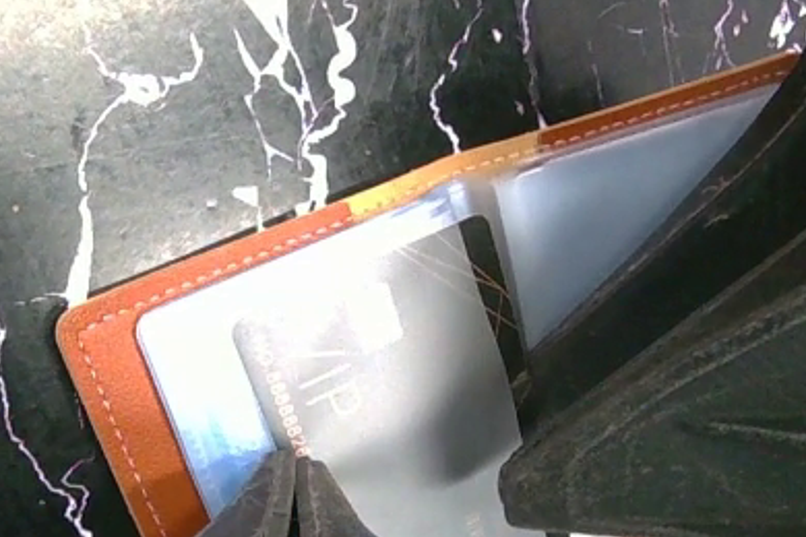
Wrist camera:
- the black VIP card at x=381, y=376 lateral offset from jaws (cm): right 1.7
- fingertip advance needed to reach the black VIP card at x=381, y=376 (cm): 1.7
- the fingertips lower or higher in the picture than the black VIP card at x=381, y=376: lower
